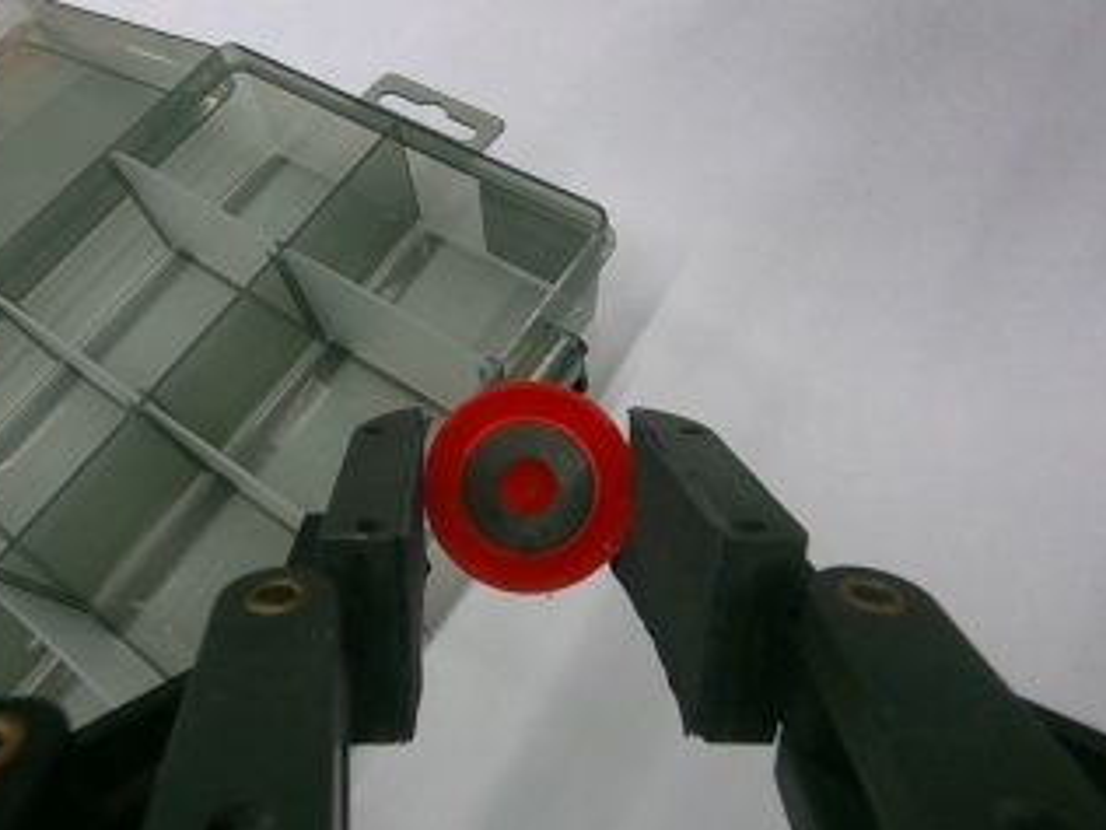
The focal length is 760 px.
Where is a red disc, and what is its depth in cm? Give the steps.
Pixel: (540, 404)
Opposite edges: (526, 383), (526, 590)
Apparent size = 590 - 383 = 207 px
True size ~ 2.5 cm
Distance = focal length * true size / apparent size = 760 * 2.5 / 207 = 9.2 cm
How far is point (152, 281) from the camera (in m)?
0.235
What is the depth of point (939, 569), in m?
0.174
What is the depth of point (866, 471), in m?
0.186
